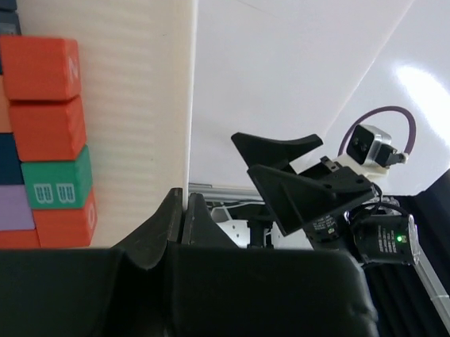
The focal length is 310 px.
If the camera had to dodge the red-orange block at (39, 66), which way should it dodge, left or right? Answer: right
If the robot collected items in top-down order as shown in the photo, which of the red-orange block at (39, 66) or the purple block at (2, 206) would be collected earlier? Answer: the red-orange block
